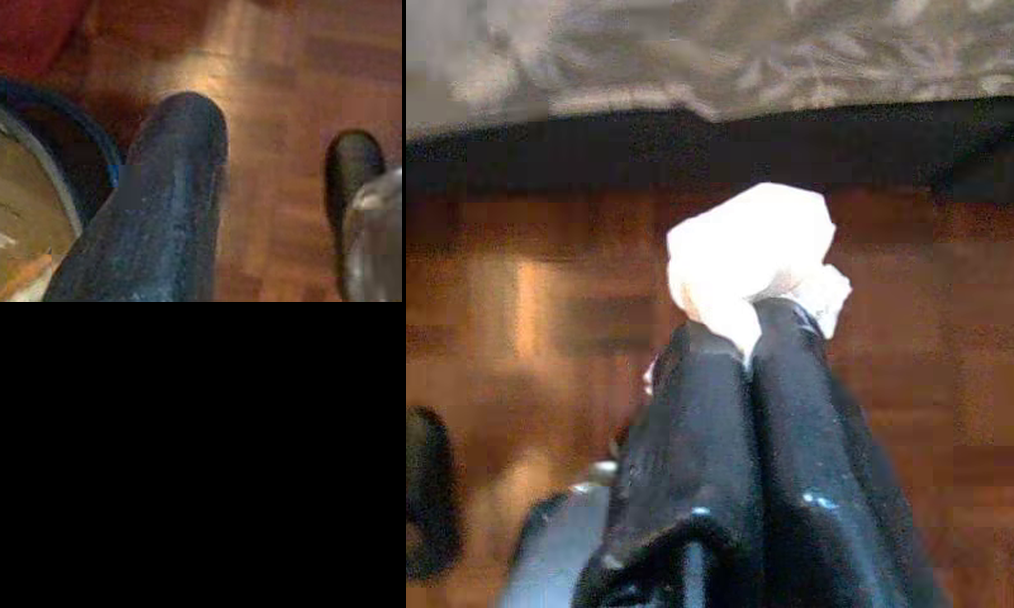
- Compute the depth of point (134, 109) in camera coordinates. (Unit: m) Tell me briefly.
- 0.697 m from the camera.
- Looking from the camera, how much further away is point (192, 70) than point (208, 154) in m? Tell me briefly.
- Something like 0.593 m.
- What's the depth of point (176, 129) in this frame in m? Tell me briefly.
- Maybe 0.089 m.
- Would point (94, 243) be farther from the viewpoint than point (376, 30)? (Y/N)
- N.
- Distance of point (275, 113) from the lens in m? Answer in a sentence.
- It's roughly 0.662 m from the lens.
- Please give distance of point (94, 243) from point (275, 113). (Unit: m) Answer in a sentence.
- They're about 0.605 m apart.
